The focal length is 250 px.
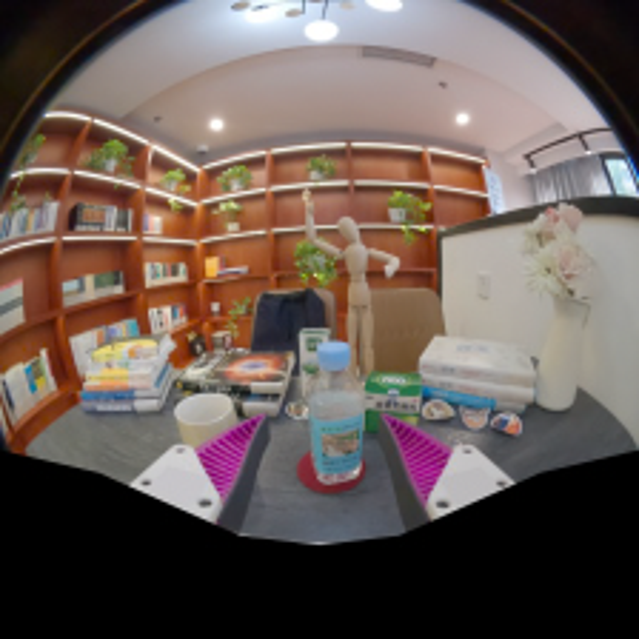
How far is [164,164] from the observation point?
1.690 metres

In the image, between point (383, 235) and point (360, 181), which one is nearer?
point (360, 181)

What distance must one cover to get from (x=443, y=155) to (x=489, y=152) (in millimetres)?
636

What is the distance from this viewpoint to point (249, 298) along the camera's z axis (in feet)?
8.307

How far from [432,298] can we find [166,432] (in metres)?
1.085

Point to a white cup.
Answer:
[206, 420]

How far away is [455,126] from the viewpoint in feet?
5.256

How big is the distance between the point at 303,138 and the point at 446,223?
174.3 centimetres

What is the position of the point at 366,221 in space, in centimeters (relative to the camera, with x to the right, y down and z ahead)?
(45.8, -97.8, 235.6)

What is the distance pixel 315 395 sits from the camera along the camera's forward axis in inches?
9.06

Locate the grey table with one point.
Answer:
(543, 449)

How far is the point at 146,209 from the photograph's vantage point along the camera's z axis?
63.98 inches

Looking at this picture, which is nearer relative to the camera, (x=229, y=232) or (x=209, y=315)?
(x=229, y=232)

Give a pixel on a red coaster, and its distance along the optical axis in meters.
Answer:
[335, 489], 0.240 meters

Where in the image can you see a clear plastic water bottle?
(338, 420)

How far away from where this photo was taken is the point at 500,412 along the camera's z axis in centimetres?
32.6

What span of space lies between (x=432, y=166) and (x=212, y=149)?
94.66 inches

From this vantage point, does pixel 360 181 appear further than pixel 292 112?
Yes

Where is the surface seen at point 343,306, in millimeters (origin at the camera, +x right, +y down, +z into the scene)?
(228, -115, 2504)

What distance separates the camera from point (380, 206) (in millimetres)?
2317

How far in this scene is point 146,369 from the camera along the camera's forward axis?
41.3 centimetres

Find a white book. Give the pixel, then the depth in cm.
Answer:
(474, 372), 35.7 cm
